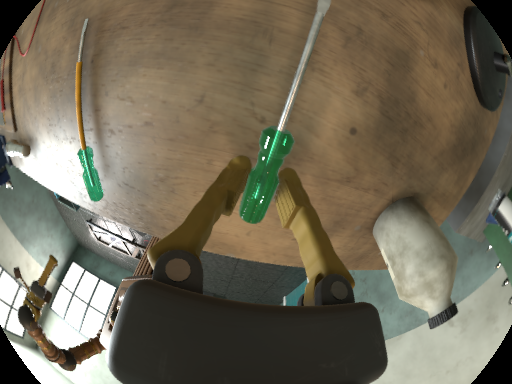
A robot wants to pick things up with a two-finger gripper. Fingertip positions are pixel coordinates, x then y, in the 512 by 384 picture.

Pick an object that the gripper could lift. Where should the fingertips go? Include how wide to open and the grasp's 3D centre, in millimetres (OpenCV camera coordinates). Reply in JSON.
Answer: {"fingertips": [[73, 108], [100, 146]], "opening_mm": 72, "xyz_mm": [-206, -79, 127]}

